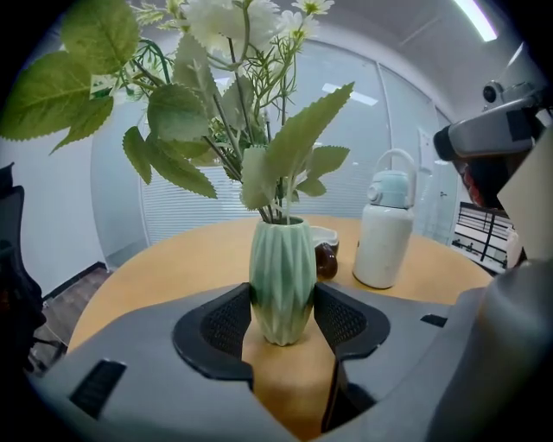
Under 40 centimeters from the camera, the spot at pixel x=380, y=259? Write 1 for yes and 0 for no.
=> 1
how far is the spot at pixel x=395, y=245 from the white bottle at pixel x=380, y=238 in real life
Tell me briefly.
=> That's roughly 2.5 centimeters.
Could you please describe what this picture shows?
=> A gripper with black finger pads is positioned around a pale green ribbed vase of white flowers and green leaves on a round wooden table, with a white bottle nearby in an office-like room.
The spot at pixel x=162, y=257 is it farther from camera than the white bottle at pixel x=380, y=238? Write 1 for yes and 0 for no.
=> 1
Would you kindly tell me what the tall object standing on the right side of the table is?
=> It is a white bottle with a carrying handle on its lid.
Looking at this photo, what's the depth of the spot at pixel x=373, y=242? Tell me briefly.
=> Roughly 16.9 centimeters.
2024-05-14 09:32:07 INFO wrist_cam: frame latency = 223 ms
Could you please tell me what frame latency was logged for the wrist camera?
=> It was 223 ms.
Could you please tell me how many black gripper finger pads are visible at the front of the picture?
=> There are two black gripper finger pads.
